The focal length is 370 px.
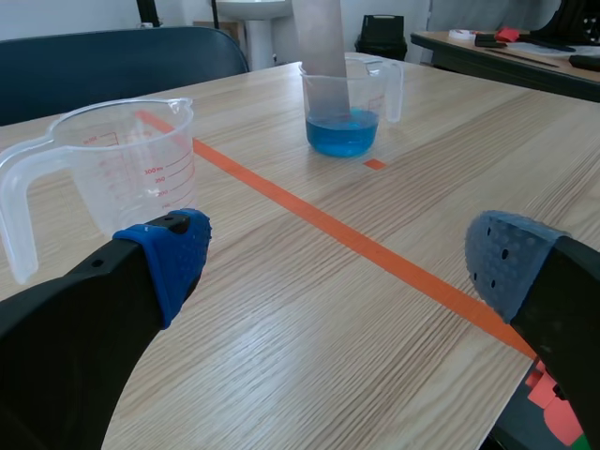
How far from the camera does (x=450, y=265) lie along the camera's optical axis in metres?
0.27

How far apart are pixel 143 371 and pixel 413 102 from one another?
0.53m

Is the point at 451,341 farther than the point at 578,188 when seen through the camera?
No

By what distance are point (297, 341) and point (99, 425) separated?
0.14m

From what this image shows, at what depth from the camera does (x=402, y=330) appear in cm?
21.8

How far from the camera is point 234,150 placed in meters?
0.42

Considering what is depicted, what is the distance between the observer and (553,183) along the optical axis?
0.37 m

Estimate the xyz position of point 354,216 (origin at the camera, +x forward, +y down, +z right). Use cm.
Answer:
(31.4, -1.3, 4.4)

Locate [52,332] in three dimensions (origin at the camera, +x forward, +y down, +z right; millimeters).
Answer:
(63, 17, -43)

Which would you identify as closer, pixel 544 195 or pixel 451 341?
pixel 451 341

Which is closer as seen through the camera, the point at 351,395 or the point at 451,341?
the point at 351,395

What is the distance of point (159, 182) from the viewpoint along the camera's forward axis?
243mm

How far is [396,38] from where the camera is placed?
2.64 meters

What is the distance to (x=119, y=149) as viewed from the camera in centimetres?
21.3

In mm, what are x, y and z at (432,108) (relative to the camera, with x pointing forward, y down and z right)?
(545, -184, 192)

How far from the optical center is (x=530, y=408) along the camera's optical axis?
0.637 feet

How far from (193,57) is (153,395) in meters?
0.64

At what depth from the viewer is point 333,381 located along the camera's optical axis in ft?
0.63

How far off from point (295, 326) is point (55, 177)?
0.30 metres

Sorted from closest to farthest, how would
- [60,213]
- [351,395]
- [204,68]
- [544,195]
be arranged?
[351,395] → [60,213] → [544,195] → [204,68]

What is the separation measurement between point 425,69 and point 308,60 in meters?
0.47

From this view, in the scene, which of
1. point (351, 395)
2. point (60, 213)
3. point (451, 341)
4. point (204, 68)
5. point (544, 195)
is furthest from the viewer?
point (204, 68)

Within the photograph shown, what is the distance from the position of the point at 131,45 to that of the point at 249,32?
189.9 centimetres
